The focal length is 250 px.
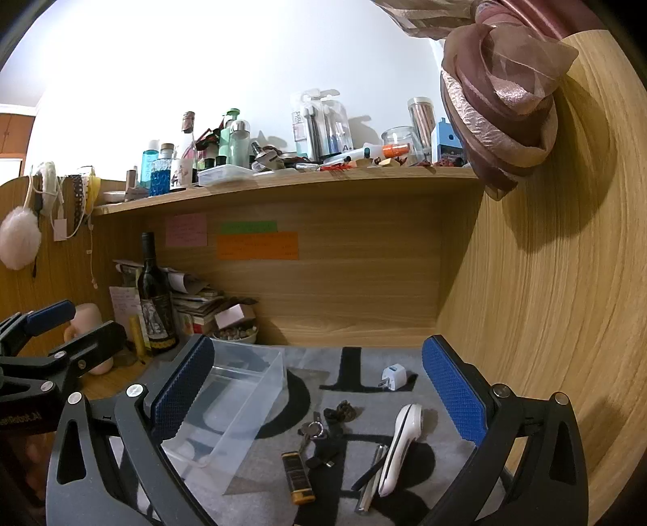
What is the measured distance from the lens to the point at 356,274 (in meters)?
0.54

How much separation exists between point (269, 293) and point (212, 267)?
0.17m

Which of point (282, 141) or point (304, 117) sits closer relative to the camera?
point (304, 117)

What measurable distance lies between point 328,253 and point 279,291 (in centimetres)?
14.5

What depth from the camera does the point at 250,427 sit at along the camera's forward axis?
26.5cm

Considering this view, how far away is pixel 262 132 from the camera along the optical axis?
533 mm

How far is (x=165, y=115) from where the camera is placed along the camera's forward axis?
560mm

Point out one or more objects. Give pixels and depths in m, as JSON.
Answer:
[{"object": "keys", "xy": [313, 429], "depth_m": 0.295}]

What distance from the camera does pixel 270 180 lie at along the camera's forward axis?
0.32 metres

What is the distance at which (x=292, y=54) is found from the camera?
479mm

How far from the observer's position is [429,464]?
207 mm

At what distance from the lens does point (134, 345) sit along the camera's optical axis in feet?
1.62

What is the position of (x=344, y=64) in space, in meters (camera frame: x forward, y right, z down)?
(0.467, 0.068, -0.509)

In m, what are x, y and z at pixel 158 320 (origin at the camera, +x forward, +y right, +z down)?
(0.427, -0.323, 0.107)

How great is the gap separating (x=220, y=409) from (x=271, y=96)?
67.9cm

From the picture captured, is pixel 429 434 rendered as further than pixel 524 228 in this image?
Yes

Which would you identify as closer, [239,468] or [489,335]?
[239,468]

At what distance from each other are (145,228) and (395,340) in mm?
748
